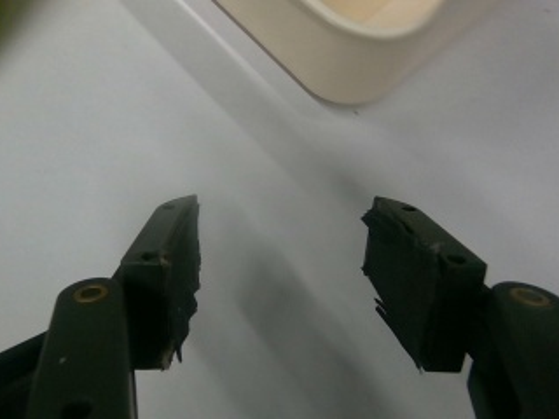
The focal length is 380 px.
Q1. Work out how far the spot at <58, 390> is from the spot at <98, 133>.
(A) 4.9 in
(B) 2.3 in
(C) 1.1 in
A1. A

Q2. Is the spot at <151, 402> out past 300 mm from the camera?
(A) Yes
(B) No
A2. B

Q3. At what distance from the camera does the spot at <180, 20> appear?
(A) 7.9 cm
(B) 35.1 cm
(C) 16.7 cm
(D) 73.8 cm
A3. C

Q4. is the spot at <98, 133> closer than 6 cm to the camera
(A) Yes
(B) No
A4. B

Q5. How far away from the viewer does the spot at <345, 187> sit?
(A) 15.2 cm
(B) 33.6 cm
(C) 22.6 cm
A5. A

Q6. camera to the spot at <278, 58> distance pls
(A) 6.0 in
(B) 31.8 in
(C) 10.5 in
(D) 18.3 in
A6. A

